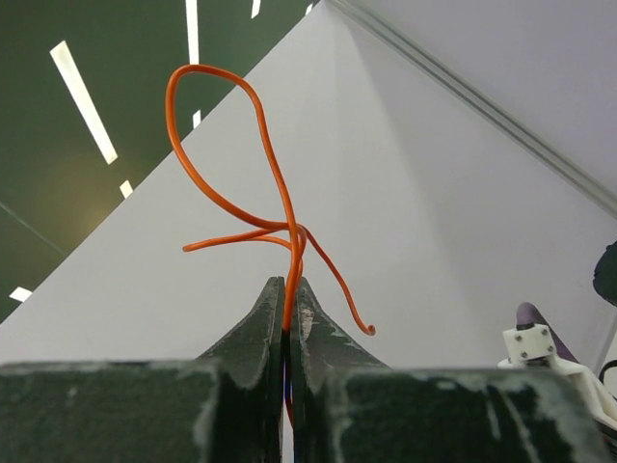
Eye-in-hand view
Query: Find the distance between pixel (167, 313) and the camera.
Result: That's 0.73 m.
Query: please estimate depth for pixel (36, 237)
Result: 2.29 m.
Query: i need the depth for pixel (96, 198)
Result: Close to 2.53 m.
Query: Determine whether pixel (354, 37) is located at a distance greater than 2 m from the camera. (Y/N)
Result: N
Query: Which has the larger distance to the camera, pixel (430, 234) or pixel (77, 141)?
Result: Pixel (77, 141) is the more distant one.
